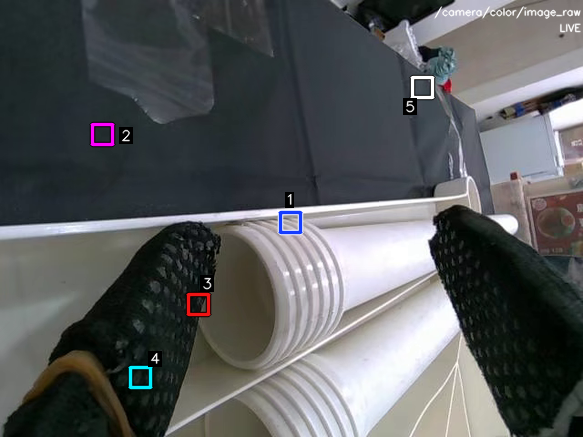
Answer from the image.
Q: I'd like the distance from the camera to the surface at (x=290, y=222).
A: Approximately 12.8 centimetres.
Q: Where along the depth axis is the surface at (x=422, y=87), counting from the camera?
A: Approximately 44.6 centimetres.
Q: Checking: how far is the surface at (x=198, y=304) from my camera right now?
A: The depth is 8.6 centimetres.
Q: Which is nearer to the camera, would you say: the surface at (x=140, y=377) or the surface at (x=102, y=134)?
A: Closer: the surface at (x=140, y=377)
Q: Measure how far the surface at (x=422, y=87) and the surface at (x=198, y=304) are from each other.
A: Close to 43.9 centimetres.
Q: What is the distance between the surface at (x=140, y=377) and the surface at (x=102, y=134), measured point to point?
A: ~10.3 centimetres
